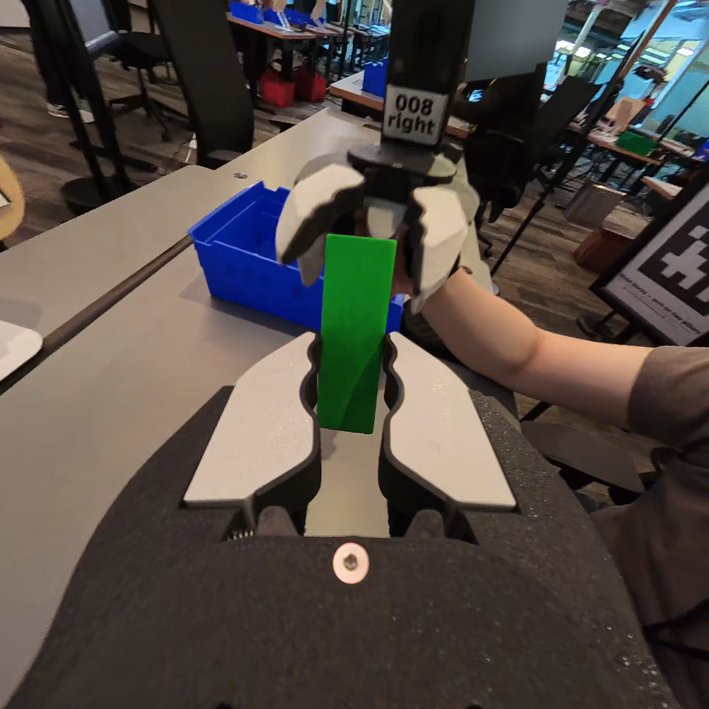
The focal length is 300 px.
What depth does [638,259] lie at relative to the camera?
2.118 feet

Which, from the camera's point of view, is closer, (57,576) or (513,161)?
(57,576)

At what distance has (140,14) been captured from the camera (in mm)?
4271

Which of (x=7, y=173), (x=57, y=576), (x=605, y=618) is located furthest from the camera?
(x=7, y=173)

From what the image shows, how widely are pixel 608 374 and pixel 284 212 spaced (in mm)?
395

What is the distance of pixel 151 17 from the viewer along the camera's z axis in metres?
2.756

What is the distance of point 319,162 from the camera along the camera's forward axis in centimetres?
18.3

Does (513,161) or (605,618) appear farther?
(513,161)

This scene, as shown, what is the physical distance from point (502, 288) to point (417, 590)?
2392 millimetres

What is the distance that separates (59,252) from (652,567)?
2.716 feet

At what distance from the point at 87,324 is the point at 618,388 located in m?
0.638

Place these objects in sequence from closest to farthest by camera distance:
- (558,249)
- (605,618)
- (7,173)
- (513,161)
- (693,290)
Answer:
(605,618) → (7,173) → (693,290) → (513,161) → (558,249)

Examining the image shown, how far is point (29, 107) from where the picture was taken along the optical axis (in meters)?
2.303

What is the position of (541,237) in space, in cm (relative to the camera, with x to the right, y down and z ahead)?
(186.2, -116.9, 296.7)

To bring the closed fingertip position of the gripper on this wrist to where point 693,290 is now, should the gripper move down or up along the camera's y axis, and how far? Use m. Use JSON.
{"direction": "up", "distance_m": 0.116}

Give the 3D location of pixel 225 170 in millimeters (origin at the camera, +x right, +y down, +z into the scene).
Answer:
(-353, -504, 813)

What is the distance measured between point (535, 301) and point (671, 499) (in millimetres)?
2119

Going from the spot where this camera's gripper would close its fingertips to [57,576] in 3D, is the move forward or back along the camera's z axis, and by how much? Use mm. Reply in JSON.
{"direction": "forward", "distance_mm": 76}

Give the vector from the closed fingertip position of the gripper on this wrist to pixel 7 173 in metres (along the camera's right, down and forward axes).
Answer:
(-0.306, -0.153, 0.119)

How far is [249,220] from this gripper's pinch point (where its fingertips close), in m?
0.455

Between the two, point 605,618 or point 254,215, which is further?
point 254,215

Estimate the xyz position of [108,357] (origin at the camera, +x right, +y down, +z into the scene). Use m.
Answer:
(-0.284, 0.003, 0.342)

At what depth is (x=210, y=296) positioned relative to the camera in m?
0.444

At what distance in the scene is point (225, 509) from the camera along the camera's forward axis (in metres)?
0.061

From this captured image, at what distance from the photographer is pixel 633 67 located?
3.649 meters

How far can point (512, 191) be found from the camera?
5.928 ft

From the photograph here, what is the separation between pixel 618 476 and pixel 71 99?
7.758 feet
